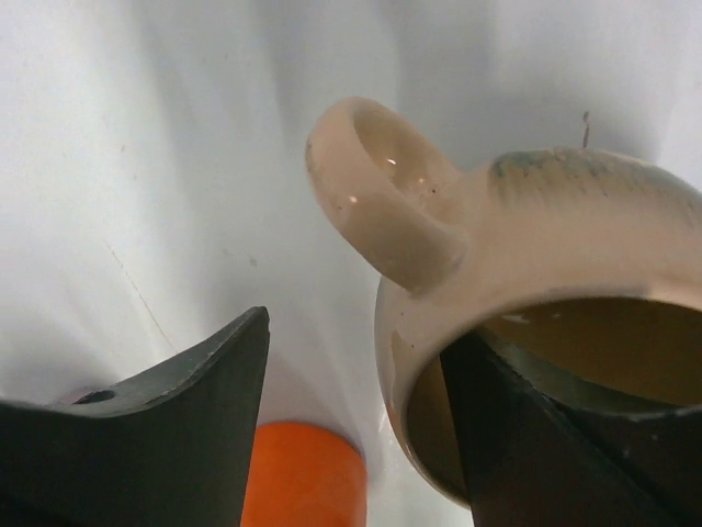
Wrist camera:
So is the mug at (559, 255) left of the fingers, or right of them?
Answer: My answer: right.
